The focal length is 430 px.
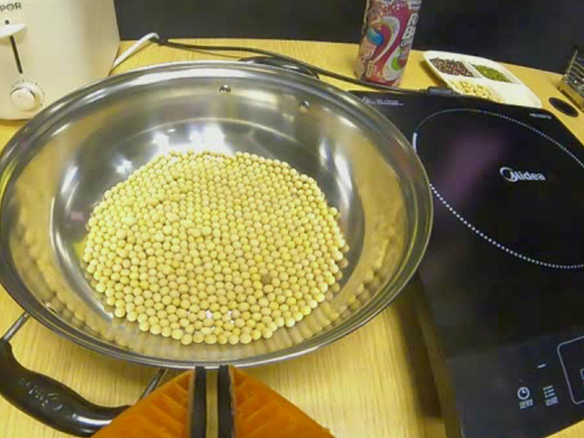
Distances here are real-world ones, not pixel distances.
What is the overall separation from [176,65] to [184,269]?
0.561 feet

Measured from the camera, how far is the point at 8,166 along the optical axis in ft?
0.654

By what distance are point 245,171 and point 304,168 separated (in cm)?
4.2

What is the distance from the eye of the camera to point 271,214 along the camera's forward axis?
0.275 meters

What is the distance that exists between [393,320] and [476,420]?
9.8 cm

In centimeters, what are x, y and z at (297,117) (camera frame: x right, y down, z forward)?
(0.6, -8.3, 29.6)

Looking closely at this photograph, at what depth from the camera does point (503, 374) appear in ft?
0.580

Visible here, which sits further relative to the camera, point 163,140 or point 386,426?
point 163,140

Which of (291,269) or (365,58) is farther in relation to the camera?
(365,58)

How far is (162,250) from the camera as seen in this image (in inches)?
9.62

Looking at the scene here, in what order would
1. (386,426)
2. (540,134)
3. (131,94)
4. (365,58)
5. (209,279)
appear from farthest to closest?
(365,58), (540,134), (131,94), (209,279), (386,426)

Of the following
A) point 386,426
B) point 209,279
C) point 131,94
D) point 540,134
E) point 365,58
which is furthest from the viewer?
point 365,58

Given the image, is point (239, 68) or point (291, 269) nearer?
point (291, 269)

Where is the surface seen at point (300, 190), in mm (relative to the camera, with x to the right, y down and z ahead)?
(6, -22, 290)

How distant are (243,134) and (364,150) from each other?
0.094 metres

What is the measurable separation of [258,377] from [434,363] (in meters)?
0.093

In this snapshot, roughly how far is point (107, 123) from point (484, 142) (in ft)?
0.982

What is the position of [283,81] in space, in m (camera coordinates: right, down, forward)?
(-0.004, -0.113, 0.290)

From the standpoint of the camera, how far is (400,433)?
19.7 centimetres

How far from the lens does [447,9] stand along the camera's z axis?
0.628 m

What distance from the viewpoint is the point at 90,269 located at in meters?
0.225

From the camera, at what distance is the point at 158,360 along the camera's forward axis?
0.148 meters

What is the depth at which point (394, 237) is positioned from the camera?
22.6 cm
